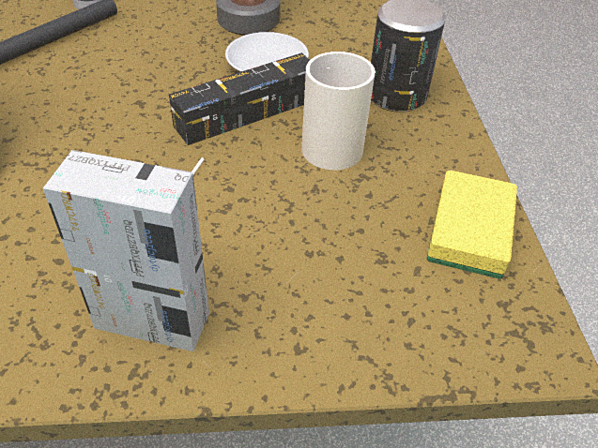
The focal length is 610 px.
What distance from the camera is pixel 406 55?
0.679m

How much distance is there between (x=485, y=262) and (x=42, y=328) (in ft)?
1.284

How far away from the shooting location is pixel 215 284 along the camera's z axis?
54.5 cm

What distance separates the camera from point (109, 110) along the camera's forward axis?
0.721 m

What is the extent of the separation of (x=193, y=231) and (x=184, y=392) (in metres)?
0.133

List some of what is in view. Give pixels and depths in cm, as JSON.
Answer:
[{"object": "box", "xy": [132, 246], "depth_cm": 41.1}, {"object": "sponge", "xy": [474, 224], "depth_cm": 57.3}]

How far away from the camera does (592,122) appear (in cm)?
196.4

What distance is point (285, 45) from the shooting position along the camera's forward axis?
0.813m

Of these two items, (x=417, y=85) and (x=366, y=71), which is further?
(x=417, y=85)

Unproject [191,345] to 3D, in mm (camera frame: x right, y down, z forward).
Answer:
(-87, 99, 488)

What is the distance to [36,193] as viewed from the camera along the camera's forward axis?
24.31 inches

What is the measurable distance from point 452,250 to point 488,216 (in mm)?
57

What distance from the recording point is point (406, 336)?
0.515m

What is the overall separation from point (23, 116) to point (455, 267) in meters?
0.517

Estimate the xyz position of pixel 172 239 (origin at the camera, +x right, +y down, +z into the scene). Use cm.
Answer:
(-8.3, 1.0, 39.6)

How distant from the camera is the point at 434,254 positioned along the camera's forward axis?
564mm
